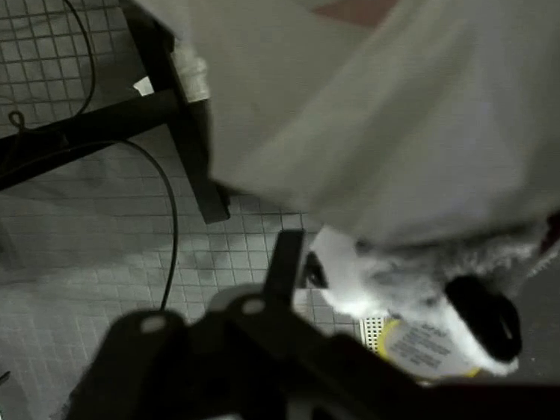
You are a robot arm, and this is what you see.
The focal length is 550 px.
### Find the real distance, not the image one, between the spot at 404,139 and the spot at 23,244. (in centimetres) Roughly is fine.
169 cm.

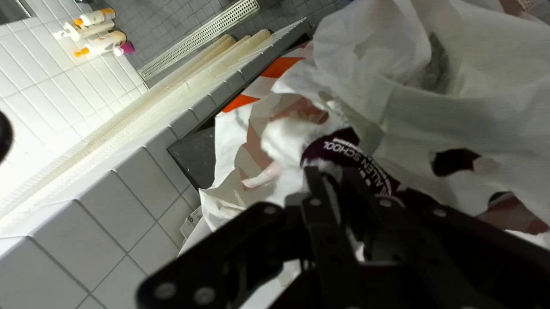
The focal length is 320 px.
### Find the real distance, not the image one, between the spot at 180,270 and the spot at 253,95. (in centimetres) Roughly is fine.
22 cm.

